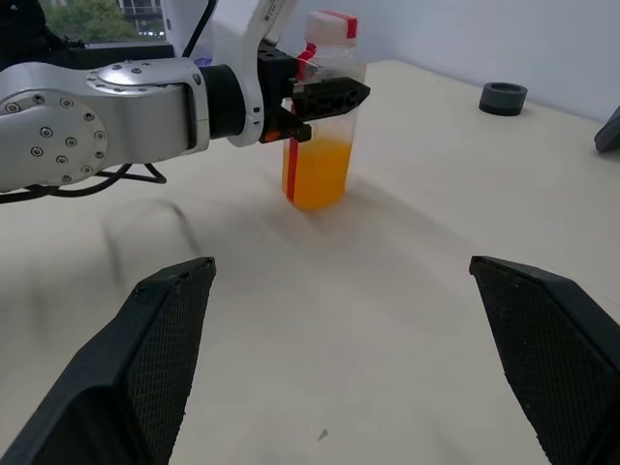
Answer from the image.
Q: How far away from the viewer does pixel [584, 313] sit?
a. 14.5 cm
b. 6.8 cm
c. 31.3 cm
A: b
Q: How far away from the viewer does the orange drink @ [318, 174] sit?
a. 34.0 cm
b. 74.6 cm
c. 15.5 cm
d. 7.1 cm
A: a
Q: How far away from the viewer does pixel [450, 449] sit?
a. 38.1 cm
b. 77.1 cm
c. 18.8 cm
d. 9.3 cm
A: c
